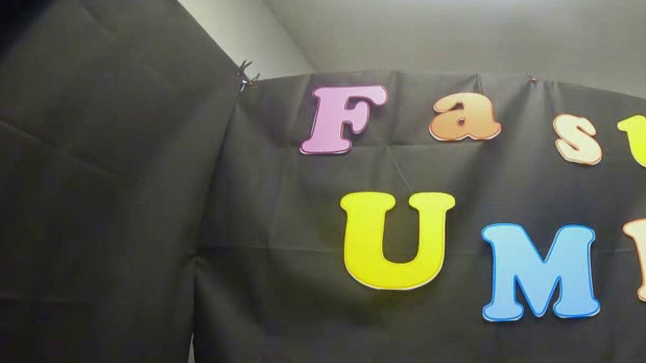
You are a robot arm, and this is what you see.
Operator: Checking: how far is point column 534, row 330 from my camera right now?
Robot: 659 mm.
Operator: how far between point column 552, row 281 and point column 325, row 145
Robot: 841 mm.
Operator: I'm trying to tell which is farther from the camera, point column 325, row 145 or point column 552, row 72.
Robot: Point column 552, row 72.
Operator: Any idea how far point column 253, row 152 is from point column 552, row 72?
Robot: 2080 mm.
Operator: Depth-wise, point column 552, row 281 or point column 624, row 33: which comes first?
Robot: Point column 552, row 281.
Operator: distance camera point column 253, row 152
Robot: 1161 mm.
